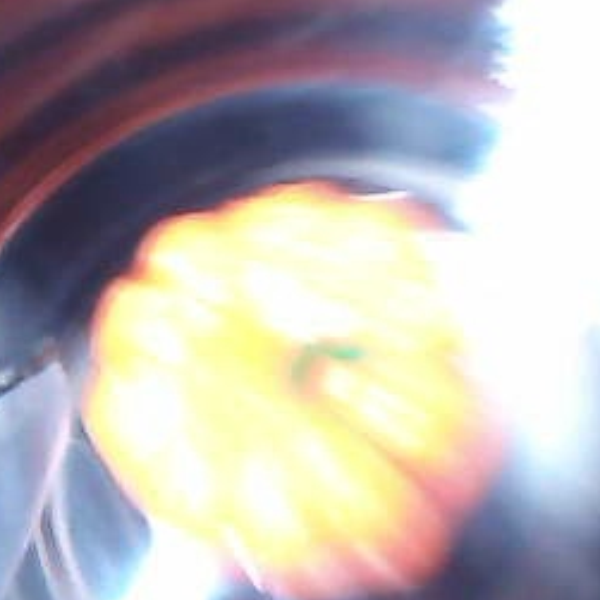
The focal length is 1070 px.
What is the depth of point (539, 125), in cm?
28.1
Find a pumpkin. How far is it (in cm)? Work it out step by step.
Location: (285, 409)
Edge pixels: (101, 455), (464, 352)
Size in the image = √((464 - 101)² + (455 - 352)²) = 377 px
Actual size ≈ 7.5 cm
Depth = focal length × actual size / size in the image = 1070 × 7.5 / 377 = 21.3 cm
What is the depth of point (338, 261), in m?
0.22
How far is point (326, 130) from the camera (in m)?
0.28
